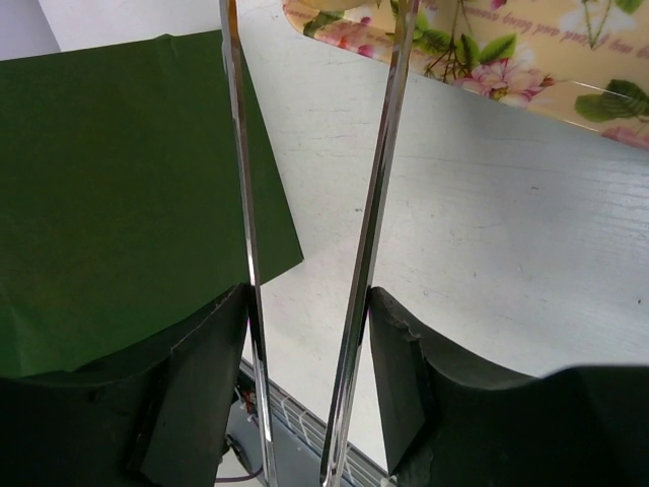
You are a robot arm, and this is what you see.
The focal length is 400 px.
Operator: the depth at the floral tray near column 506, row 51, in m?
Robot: 0.172 metres, roughly.
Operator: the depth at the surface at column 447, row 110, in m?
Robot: 0.209 metres, roughly.
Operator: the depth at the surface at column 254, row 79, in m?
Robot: 0.320 metres, roughly.
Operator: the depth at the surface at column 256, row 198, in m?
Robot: 0.338 metres, roughly.
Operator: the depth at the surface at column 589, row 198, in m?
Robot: 0.177 metres, roughly.
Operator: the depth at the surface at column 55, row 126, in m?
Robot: 0.238 metres, roughly.
